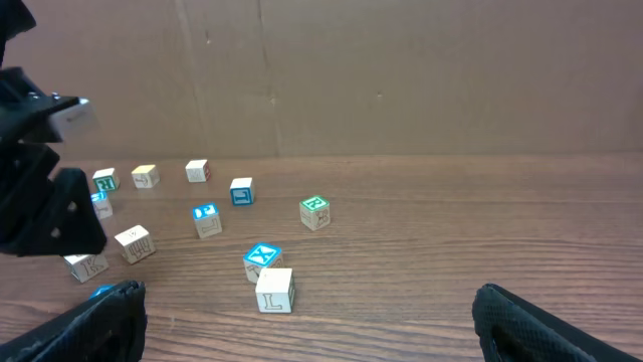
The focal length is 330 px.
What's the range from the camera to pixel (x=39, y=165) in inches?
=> That's 8.3 inches.
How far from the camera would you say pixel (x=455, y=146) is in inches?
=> Estimated at 23.4 inches.
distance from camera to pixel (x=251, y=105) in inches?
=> I'd estimate 23.9 inches.
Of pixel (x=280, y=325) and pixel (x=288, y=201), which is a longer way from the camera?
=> Pixel (x=288, y=201), it's more distant.
